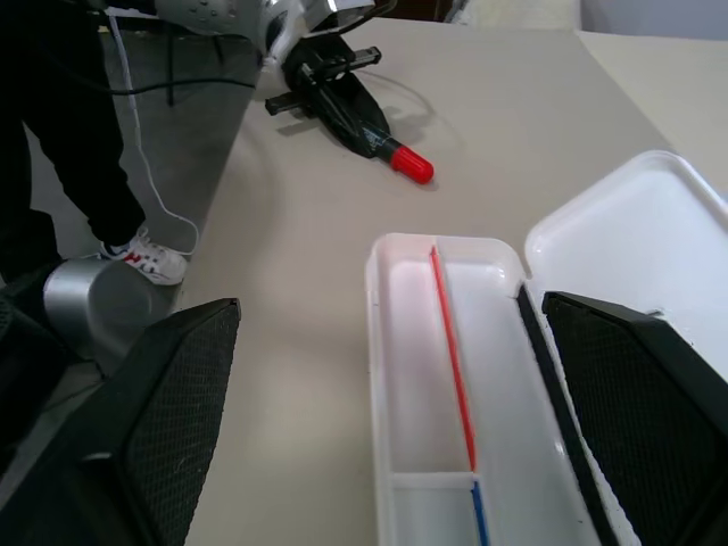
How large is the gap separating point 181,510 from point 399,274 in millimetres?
210

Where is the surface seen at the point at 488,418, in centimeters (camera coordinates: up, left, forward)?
(-6.7, -6.0, 20.6)

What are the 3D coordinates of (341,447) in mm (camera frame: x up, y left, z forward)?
(-77, 7, 196)

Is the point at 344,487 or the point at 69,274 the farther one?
the point at 69,274

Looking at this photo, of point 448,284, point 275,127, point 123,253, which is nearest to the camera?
point 448,284

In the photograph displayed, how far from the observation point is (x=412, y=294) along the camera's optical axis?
10.13 inches

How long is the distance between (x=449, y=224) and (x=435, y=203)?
0.023 metres

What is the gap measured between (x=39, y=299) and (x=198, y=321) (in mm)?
320

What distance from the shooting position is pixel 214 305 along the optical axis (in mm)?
92

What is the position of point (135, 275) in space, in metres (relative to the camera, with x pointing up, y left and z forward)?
(-0.003, 0.193, 0.387)

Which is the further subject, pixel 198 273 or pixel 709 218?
pixel 198 273

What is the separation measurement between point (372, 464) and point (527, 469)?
6.6cm

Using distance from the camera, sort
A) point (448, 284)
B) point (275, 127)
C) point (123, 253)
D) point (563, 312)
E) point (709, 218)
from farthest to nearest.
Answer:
point (123, 253) → point (275, 127) → point (448, 284) → point (709, 218) → point (563, 312)

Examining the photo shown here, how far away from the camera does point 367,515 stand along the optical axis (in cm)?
17.7

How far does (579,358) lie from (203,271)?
22.3cm

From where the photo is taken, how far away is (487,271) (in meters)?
0.269

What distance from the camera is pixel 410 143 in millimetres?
367

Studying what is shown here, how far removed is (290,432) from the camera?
7.86 inches

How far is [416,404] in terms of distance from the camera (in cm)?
21.1

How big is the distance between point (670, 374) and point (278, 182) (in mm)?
290

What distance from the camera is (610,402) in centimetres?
7.7

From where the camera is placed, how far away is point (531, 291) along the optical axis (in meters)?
0.250

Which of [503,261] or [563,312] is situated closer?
[563,312]
